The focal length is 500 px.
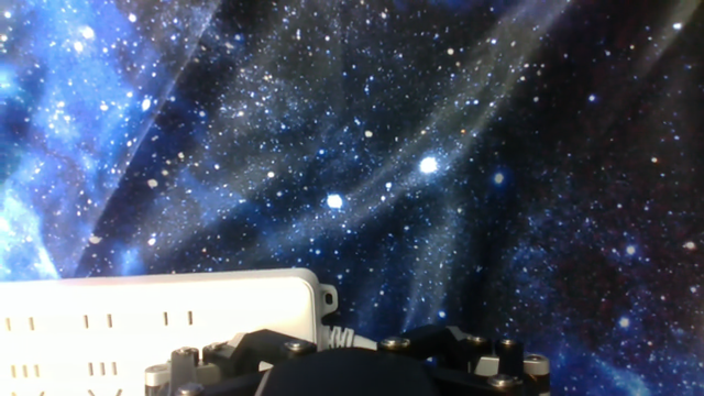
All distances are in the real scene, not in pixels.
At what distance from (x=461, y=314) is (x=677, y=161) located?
0.137m

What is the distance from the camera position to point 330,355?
161mm

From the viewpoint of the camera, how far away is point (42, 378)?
260 mm

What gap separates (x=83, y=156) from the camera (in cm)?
27.8

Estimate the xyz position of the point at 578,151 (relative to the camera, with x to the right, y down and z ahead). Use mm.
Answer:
(116, -22, 261)

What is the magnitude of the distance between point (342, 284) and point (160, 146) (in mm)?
126

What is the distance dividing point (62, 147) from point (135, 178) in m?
0.045

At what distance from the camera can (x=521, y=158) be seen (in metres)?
0.263

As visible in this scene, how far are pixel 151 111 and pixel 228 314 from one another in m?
0.117

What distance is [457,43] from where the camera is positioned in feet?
0.857

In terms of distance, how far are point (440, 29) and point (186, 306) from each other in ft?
0.637

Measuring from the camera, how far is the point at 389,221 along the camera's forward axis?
27.0cm

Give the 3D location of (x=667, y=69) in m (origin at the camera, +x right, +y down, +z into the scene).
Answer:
(0.159, -0.063, 0.255)

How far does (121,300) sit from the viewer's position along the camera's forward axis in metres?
0.255

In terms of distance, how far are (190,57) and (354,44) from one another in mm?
88

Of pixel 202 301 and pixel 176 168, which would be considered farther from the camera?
pixel 176 168

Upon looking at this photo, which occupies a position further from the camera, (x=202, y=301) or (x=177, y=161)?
(x=177, y=161)

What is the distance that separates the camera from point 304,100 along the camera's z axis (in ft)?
0.882

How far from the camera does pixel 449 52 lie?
0.859ft

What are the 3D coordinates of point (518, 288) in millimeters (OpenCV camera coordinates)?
(88, 51, 269)
